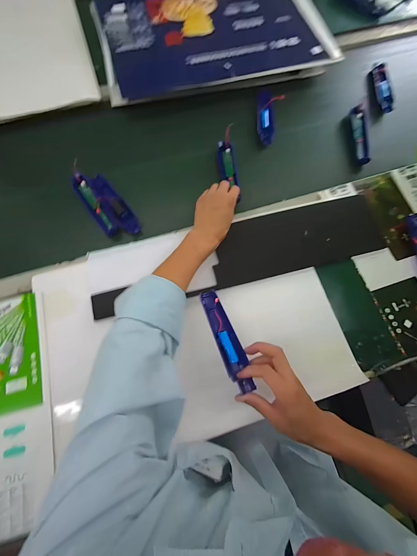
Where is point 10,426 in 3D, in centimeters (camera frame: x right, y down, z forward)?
(-32.1, 24.1, 40.4)

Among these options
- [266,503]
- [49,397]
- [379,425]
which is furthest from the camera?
[379,425]

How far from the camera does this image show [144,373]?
0.908 feet

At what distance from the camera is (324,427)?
1.107 ft

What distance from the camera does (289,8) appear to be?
2.222 feet

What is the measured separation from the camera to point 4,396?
41.7cm

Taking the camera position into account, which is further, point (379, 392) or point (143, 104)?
point (379, 392)

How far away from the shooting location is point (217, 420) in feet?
1.503

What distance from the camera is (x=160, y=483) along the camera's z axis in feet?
0.814

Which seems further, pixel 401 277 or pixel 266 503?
pixel 401 277

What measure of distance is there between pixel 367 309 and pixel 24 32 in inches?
45.44

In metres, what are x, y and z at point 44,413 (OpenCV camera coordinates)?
(-0.270, 0.223, 0.409)

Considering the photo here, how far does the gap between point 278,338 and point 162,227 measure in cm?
35.1

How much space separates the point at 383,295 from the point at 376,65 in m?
0.655

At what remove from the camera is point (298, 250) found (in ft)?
1.706

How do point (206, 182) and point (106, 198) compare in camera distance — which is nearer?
point (106, 198)

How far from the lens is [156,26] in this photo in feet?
2.147

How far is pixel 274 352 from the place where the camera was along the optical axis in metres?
0.371

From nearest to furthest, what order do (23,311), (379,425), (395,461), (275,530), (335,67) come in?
1. (275,530)
2. (395,461)
3. (23,311)
4. (335,67)
5. (379,425)

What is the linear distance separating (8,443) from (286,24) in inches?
43.58

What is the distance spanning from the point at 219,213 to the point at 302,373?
1.144 feet

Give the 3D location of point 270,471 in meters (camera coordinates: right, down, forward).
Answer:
(0.089, 0.280, 0.358)

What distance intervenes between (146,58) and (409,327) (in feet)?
2.780
